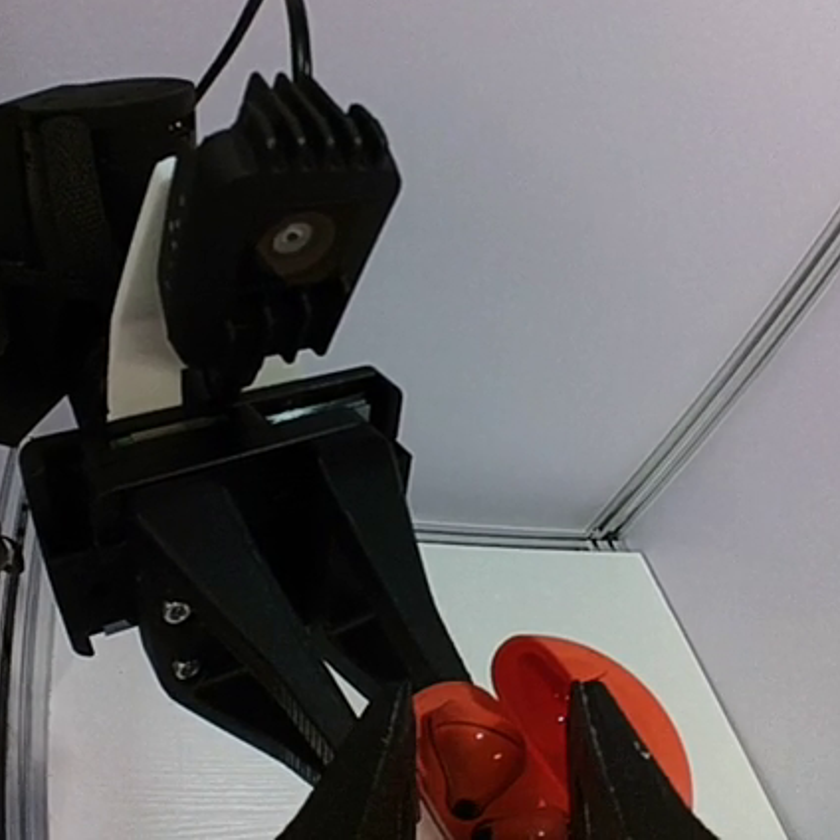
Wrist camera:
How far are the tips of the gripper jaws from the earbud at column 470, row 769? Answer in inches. Approx. 0.5 in.
